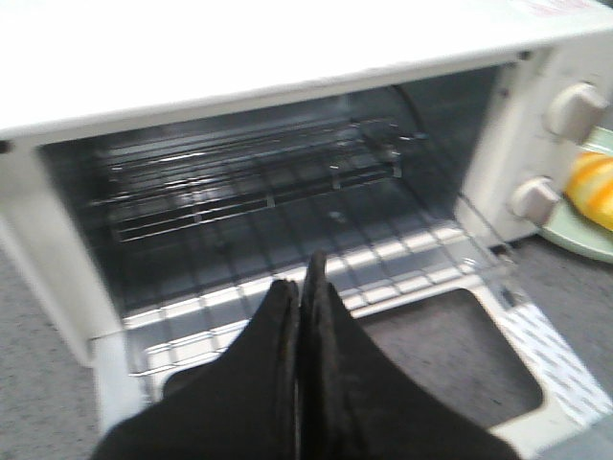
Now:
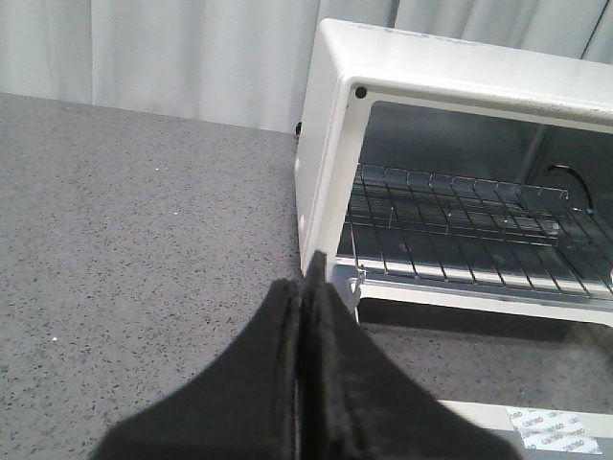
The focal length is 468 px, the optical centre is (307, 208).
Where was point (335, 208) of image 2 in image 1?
[70, 286]
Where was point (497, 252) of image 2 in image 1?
[331, 209]
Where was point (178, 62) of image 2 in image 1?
out of view
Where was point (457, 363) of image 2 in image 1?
hidden
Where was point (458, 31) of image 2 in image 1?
out of view
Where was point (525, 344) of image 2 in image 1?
[372, 329]
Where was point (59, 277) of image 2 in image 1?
out of view
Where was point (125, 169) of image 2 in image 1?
out of view
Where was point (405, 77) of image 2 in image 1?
[66, 103]
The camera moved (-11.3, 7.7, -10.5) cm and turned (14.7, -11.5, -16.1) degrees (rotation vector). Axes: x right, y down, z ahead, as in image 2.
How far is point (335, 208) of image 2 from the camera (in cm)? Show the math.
In image 1: (70, 286)
Lens distortion: small
Without the rotation = (70, 286) rotated by (-14.7, 11.5, 16.1) degrees = (140, 347)
Shift in x = 140 - 335 = -195 px
Pixels from centre = 140 - 307 = -167 px
Depth = (focal length * move right - pixels from centre * move ahead) / shift = (468 * (-11.3) - (-167) * (-10.5)) / (-195) = (-5288.4 - 1753.5) / (-195) = -7041.9 / (-195) = 36.1 cm
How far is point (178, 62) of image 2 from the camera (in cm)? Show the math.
In image 1: out of view, so can't triangulate
Depth ≈ 68.6 cm
